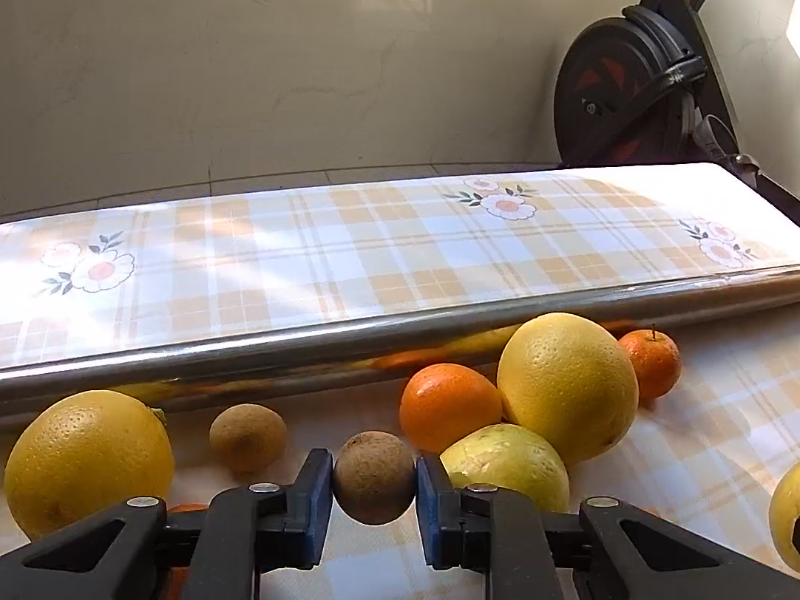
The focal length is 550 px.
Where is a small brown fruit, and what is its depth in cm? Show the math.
Position in the image: (374, 476)
Opposite edges: (374, 431), (374, 525)
Size in the image = 525 − 431 = 94 px
Actual size ≈ 2.5 cm
Distance = focal length × actual size / size in the image = 550 × 2.5 / 94 = 14.6 cm
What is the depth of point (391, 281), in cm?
30.0
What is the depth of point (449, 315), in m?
0.24
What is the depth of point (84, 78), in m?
1.05
